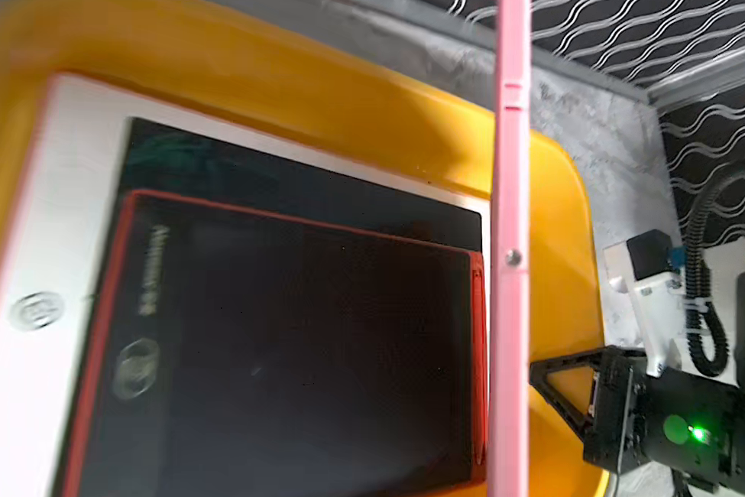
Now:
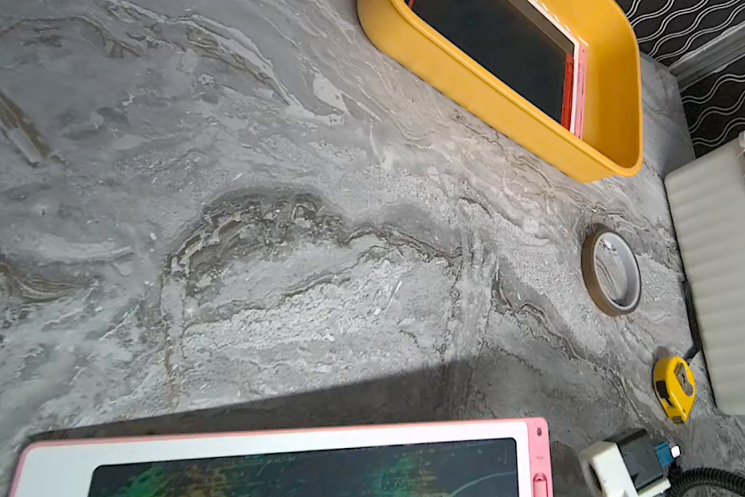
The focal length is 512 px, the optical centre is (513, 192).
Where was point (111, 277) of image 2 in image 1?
out of view
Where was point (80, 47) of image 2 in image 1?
out of view
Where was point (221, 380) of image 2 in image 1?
out of view
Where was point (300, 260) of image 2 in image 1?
out of view
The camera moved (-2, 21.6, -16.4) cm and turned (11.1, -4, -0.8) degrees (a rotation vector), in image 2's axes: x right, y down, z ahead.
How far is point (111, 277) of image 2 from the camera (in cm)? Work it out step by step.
In image 1: out of view, so can't triangulate
Depth ~ 27.3 cm
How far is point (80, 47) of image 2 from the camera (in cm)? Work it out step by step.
In image 1: out of view, so can't triangulate
Depth ~ 28.3 cm
